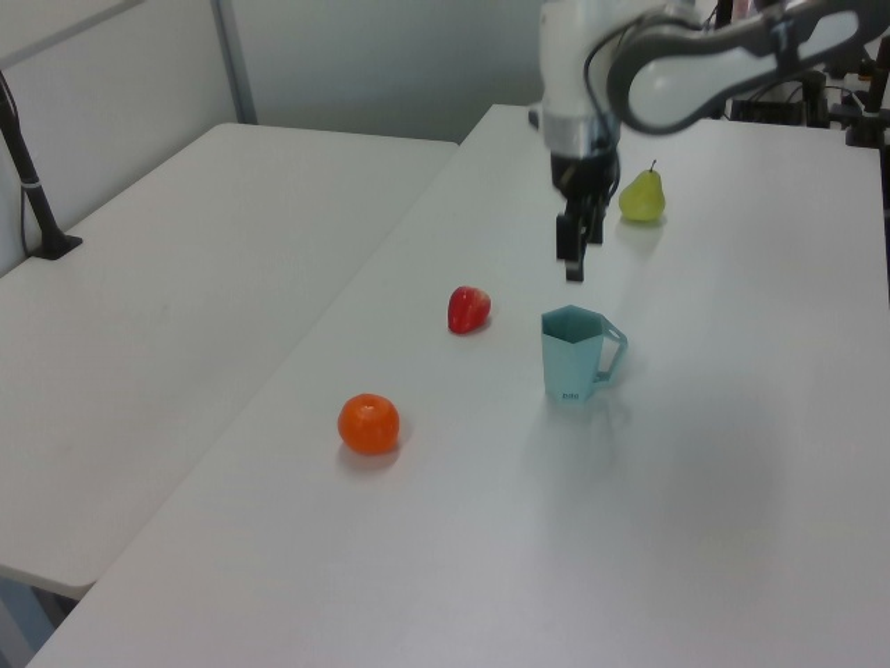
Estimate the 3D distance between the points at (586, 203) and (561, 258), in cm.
7.0
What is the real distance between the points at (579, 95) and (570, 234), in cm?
16.2
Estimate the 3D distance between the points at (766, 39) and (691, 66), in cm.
6.8
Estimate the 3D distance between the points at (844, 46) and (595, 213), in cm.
32.4
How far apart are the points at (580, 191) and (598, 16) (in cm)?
19.9
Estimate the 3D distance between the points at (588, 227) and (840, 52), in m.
0.328
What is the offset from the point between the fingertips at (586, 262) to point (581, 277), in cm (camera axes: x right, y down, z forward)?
-1.3, 2.2, -4.4
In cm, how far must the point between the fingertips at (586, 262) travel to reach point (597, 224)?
5.3
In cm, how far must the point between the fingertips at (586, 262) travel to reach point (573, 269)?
6.2
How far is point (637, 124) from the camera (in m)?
0.835
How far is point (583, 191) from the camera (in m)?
0.979
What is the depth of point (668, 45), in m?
0.786
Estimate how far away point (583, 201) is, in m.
0.989
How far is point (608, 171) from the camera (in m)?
0.976
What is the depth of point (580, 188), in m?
0.978
